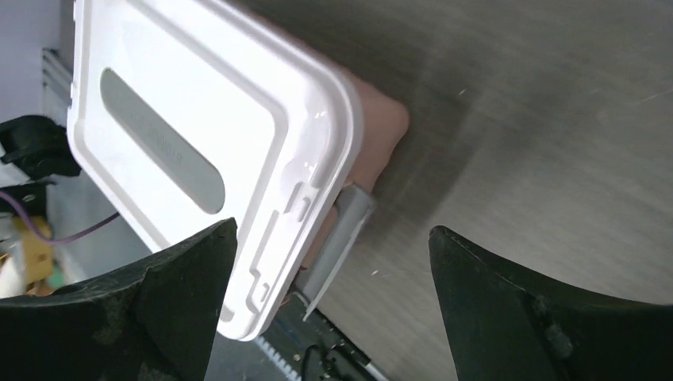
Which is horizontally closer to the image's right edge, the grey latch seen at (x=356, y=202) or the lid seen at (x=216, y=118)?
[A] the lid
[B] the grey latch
B
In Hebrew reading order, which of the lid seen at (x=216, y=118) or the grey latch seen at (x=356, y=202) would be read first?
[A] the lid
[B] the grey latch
B
